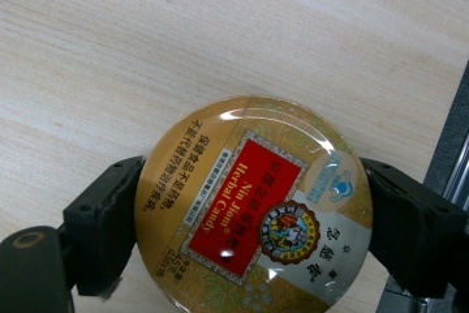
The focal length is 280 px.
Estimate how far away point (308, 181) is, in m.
0.07
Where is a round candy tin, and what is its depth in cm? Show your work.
Pixel: (253, 200)
Edges: (136, 204), (370, 204)
Size in the image = 370 − 136 = 234 px
Physical size ≈ 6.1 cm
Distance from the camera = focal length × physical size / size in the image = 280 × 6.1 / 234 = 7.3 cm
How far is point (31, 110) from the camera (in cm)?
10.0
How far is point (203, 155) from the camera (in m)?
0.07
